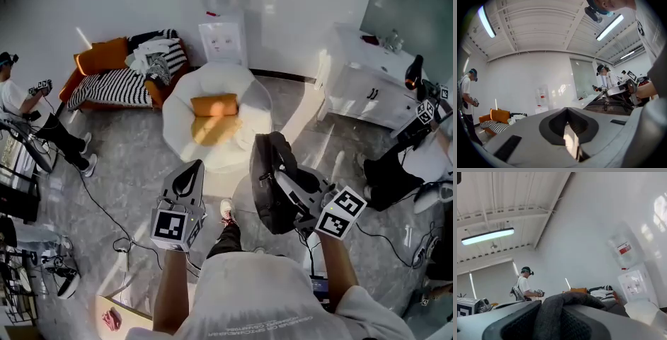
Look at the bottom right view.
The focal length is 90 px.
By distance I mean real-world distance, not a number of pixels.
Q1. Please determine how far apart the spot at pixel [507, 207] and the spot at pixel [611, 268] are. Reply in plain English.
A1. Straight-line distance, the spot at pixel [507, 207] to the spot at pixel [611, 268]: 222 centimetres.

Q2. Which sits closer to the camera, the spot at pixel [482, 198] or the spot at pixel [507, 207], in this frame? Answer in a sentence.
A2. Between the spot at pixel [482, 198] and the spot at pixel [507, 207], the one that comes first in depth is the spot at pixel [482, 198].

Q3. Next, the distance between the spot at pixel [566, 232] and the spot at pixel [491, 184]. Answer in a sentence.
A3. The actual distance between the spot at pixel [566, 232] and the spot at pixel [491, 184] is close to 170 centimetres.

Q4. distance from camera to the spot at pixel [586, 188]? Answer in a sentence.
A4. In camera coordinates, the spot at pixel [586, 188] has a depth of 138 centimetres.

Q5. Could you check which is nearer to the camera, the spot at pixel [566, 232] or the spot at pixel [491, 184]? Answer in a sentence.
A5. Out of the spot at pixel [566, 232] and the spot at pixel [491, 184], closest to the camera is the spot at pixel [491, 184].

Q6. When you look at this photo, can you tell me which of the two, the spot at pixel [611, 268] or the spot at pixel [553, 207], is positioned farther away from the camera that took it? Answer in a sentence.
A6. Comparing how far the spot at pixel [611, 268] and the spot at pixel [553, 207] are from the camera, the farther is the spot at pixel [553, 207].

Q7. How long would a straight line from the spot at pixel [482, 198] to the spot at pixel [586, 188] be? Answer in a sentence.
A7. The estimated distance from the spot at pixel [586, 188] to the spot at pixel [482, 198] is 178 centimetres.

